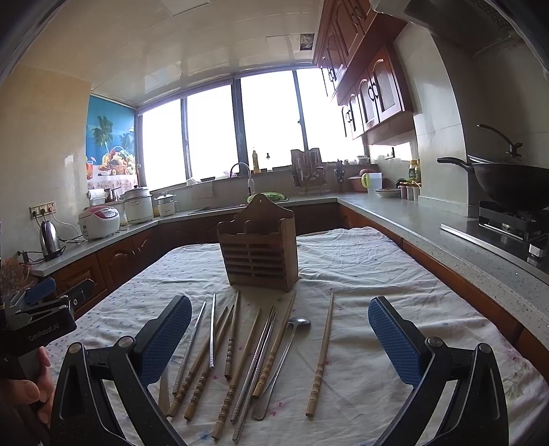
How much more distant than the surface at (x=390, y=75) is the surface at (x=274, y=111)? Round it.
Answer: 143 cm
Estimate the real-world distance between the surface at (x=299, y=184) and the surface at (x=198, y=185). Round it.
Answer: 112 cm
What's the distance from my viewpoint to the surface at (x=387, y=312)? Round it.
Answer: 8 cm
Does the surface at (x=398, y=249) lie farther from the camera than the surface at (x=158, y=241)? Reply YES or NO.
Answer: NO
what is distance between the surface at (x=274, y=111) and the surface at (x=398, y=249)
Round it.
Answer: 223 cm
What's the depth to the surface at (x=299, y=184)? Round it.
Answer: 197 cm
